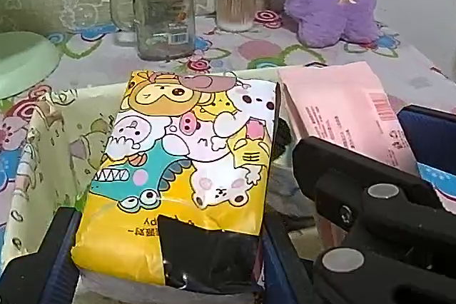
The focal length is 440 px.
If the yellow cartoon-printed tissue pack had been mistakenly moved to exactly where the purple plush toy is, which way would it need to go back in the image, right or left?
left
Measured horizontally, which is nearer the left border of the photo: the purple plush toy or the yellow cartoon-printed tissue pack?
the yellow cartoon-printed tissue pack
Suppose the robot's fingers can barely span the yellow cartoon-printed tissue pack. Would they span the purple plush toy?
no
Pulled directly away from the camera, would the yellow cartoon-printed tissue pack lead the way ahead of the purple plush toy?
no
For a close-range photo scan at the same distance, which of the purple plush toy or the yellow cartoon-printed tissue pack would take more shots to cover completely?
the purple plush toy
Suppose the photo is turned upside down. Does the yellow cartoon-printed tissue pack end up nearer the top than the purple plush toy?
yes
